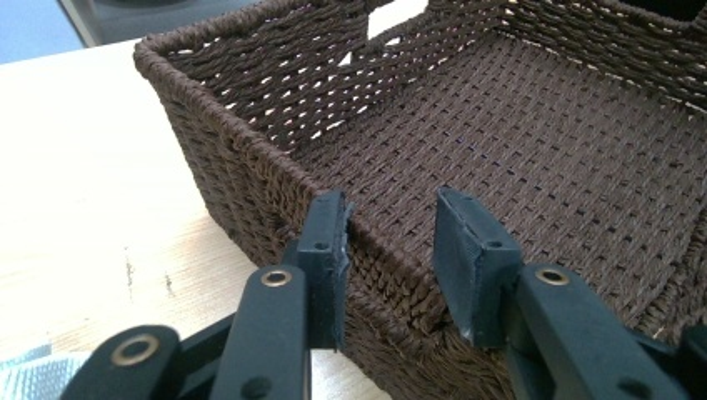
Looking at this photo, what's the depth of point column 84, row 162? I need it in millimetres. Leave out the unit.
275
Let me know how far beyond point column 74, row 335 point column 354, row 99 sits along the viewing direction. I need it in millimetres. Leave out the unit.
102
Estimate the camera's range to point column 300, row 275. I need it in millimetres. Leave out the unit.
70
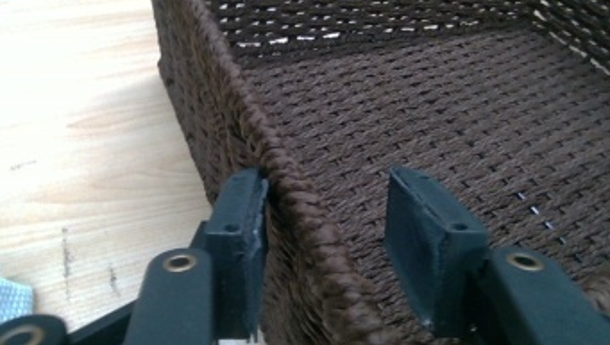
Looking at this photo, what's the depth of point column 510, row 133? I need it in millimetres. Leave out the unit.
290
Estimate the camera's range to point column 8, row 299. I need it in millimetres. Leave out the unit.
157
